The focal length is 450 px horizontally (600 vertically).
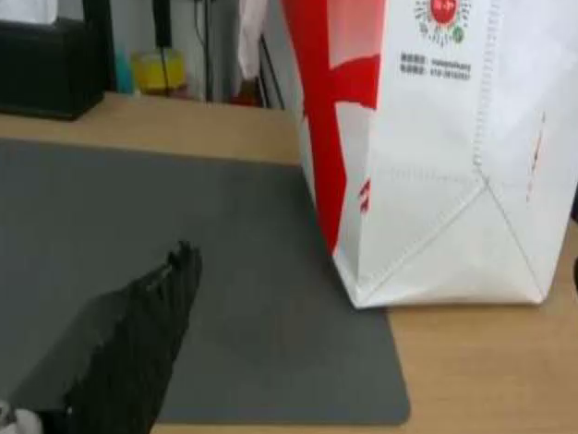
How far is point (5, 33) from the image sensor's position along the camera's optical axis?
2.276 feet

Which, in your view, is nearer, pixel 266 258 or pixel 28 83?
pixel 266 258

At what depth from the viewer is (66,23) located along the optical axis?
29.80 inches

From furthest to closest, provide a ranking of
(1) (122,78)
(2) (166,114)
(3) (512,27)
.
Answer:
(1) (122,78), (2) (166,114), (3) (512,27)

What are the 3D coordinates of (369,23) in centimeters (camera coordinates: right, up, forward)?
(6.5, 11.4, 35.1)

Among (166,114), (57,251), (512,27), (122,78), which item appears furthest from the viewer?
(122,78)

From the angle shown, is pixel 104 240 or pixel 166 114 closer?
pixel 104 240

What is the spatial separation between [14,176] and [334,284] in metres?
0.40

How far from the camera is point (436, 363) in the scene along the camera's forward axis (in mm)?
363

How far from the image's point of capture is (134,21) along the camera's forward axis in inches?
55.24

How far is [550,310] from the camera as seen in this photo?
16.61 inches

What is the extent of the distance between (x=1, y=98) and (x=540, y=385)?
0.77 metres

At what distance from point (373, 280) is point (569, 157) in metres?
0.20

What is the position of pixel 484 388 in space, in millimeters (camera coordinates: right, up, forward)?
(163, -107, 344)

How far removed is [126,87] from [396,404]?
93.9cm

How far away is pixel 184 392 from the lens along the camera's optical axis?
0.33 m

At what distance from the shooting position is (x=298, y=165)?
0.66 meters

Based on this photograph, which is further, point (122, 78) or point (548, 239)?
point (122, 78)

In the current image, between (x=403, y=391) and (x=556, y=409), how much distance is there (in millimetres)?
129

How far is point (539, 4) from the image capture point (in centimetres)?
34.5

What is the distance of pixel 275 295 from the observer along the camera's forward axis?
42.2 cm

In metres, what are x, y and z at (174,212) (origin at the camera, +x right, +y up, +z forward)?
(-0.128, 0.003, 0.530)

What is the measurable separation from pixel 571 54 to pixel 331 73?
20.5 cm
